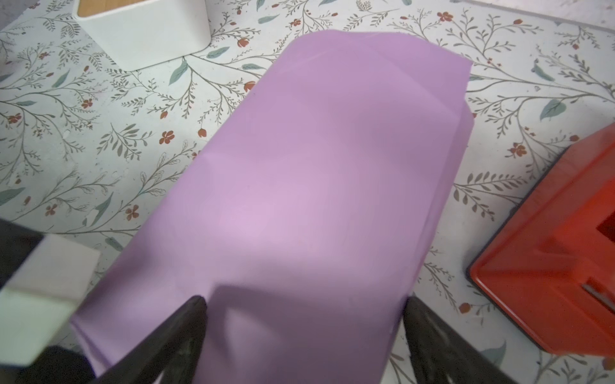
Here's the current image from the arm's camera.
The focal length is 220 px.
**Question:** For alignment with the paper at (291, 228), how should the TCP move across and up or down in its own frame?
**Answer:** 0.3 inches to the left and 1.0 inches up.

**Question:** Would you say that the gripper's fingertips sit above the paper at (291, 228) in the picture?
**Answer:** No.

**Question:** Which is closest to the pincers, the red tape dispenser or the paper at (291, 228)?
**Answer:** The paper.

